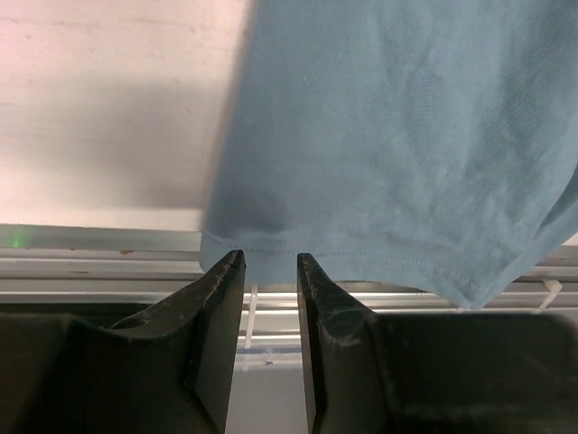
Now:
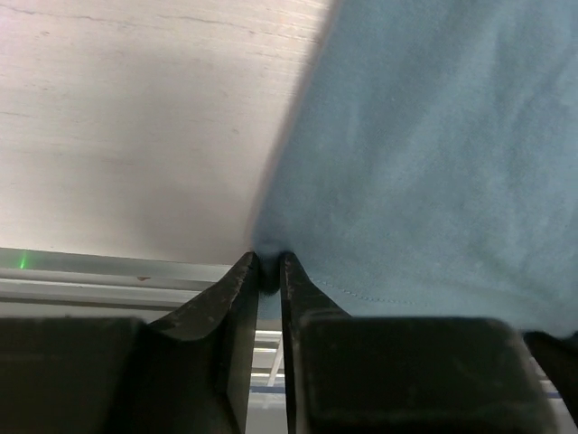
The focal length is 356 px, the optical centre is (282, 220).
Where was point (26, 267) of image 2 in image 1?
[20, 245]
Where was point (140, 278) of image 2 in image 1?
[124, 252]
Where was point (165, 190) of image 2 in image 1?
[136, 164]
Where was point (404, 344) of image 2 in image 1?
on the gripper
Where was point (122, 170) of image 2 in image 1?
[99, 149]
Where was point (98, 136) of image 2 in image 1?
[77, 120]
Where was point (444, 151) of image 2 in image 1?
[358, 117]
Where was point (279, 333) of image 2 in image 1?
[249, 294]
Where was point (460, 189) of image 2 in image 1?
[376, 148]
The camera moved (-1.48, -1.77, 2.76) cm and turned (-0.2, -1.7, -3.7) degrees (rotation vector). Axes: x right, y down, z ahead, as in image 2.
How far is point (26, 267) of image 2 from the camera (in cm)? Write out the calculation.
Same point in image 1: (20, 245)
Lens distortion: small
Corrected for the turn = (20, 245) rotated by (0.2, 1.7, 3.7) degrees = (35, 227)
Disparity in y = 227 - 267 = -40 px
Pixels from centre = 227 - 220 = 7 px
Depth = (focal length · move down - pixels from centre · move ahead) / disparity = (356 · (-1.77) - 7 · 2.76) / (-40) = (-630.12 - 19.32) / (-40) = -649.44 / (-40) = 16.2 cm
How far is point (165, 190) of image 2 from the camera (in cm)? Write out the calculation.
Same point in image 1: (136, 164)
Lens distortion: small
Corrected for the turn = (136, 164) rotated by (0.2, 1.7, 3.7) degrees = (152, 155)
Disparity in y = 155 - 190 = -35 px
Pixels from centre = 155 - 220 = -65 px
Depth = (focal length · move down - pixels from centre · move ahead) / disparity = (356 · (-1.77) - (-65) · 2.76) / (-35) = (-630.12 - (-179.4)) / (-35) = -450.72 / (-35) = 12.9 cm
